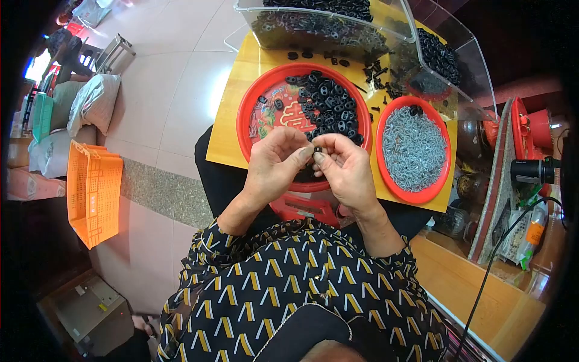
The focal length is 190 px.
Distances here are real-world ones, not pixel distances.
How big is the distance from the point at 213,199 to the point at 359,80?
417 mm

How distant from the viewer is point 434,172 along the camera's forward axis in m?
0.335

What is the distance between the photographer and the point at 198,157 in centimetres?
38.3

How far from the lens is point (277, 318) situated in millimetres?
152

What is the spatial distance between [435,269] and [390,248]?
485mm

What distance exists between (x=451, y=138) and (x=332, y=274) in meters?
0.461

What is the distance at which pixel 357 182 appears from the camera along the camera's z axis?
213mm

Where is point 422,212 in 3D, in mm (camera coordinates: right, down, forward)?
(346, 87, 399)

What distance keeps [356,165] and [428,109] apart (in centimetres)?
29.9

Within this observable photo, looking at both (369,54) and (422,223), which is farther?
(422,223)

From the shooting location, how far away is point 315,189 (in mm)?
316

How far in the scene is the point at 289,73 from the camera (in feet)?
1.068

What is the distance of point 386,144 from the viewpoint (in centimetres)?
33.0

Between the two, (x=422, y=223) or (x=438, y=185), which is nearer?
(x=438, y=185)

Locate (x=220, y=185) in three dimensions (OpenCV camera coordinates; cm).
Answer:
(-16.1, 1.4, 39.3)

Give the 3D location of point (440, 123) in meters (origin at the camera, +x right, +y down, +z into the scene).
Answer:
(0.361, -0.136, 0.329)

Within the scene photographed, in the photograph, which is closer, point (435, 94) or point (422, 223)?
point (435, 94)

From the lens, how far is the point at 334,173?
0.228 meters

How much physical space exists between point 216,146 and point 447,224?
112.9 centimetres

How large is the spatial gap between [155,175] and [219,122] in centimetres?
81.8

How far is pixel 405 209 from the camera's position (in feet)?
1.270
